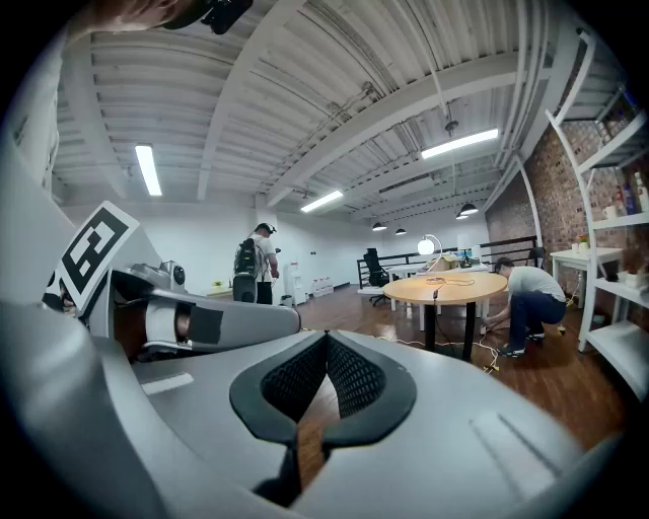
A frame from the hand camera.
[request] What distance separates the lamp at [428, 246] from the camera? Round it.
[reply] Approximately 1.06 metres
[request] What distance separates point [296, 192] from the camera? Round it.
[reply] Approximately 3.74 metres
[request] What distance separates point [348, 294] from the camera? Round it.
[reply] Approximately 4.45 metres
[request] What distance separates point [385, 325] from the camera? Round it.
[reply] Approximately 2.03 metres
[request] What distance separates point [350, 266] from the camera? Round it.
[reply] Approximately 6.06 metres
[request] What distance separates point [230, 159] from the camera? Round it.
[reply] Approximately 2.16 metres
